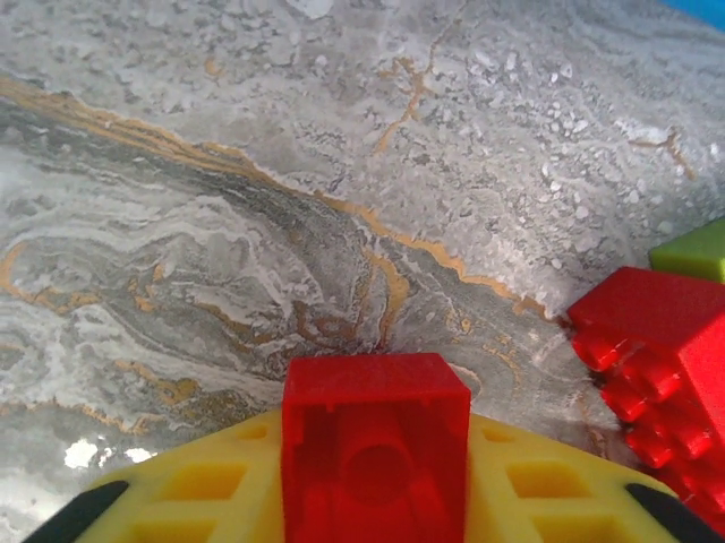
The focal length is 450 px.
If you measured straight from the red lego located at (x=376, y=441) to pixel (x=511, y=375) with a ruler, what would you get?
Just about 0.048 m.
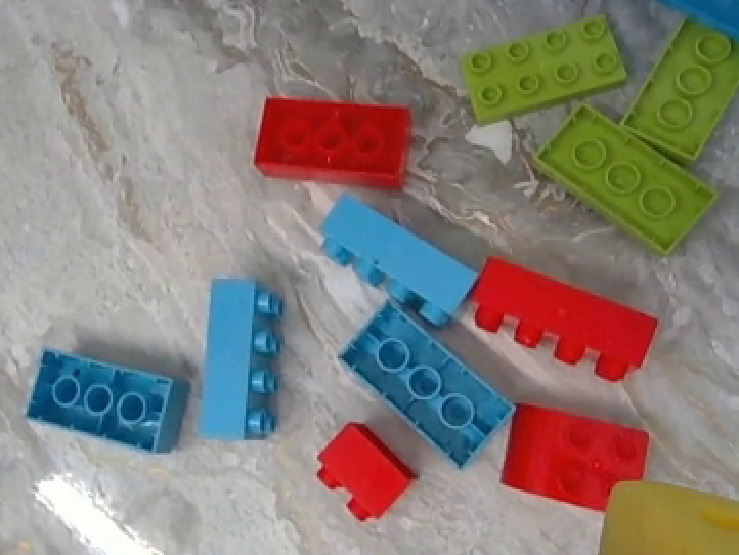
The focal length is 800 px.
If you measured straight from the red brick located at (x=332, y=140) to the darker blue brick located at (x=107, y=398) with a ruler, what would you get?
Just about 0.149 m.
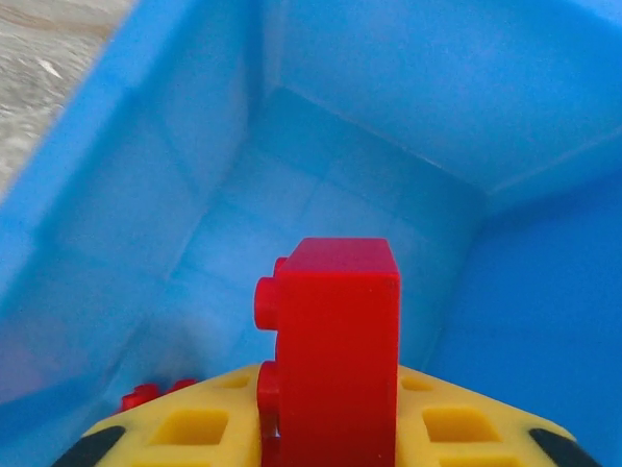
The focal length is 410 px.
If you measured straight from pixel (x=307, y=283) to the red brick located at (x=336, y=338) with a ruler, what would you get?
Just about 0.010 m.
